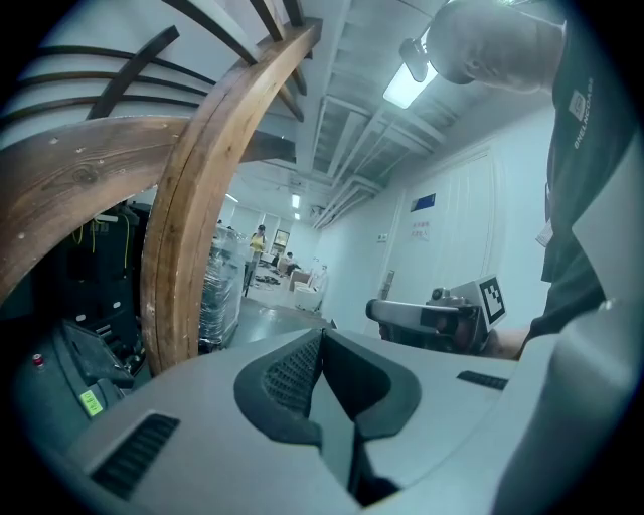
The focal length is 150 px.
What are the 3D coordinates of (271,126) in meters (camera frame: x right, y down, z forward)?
(-0.679, -1.732, 1.607)

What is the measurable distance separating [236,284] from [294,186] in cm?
290.8

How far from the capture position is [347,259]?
2705mm

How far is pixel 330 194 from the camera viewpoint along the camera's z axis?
10.754 feet

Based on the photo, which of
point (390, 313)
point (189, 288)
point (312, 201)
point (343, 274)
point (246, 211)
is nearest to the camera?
point (390, 313)

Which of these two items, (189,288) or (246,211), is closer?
(189,288)

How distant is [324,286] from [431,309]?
3.47 m

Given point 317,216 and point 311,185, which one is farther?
point 317,216

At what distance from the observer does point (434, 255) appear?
97.0cm

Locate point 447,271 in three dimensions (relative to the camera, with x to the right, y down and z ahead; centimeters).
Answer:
(82.0, 10.0, 83.1)

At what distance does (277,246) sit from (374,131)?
3736mm

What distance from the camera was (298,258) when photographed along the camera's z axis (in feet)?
14.45

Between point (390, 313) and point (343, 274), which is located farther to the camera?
point (343, 274)

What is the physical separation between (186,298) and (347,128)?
1788 millimetres

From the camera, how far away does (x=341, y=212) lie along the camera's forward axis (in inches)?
141.75

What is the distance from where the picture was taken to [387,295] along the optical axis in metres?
1.38

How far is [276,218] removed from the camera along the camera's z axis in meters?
4.30

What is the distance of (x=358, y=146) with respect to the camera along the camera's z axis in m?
1.41

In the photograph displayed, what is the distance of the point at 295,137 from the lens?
5.215 feet

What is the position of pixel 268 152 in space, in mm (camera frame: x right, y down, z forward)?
(-416, -799, 1003)

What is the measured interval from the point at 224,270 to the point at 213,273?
7.9cm

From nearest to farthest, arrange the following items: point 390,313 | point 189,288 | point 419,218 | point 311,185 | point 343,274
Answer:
point 390,313 < point 189,288 < point 419,218 < point 343,274 < point 311,185

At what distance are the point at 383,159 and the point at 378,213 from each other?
0.74m
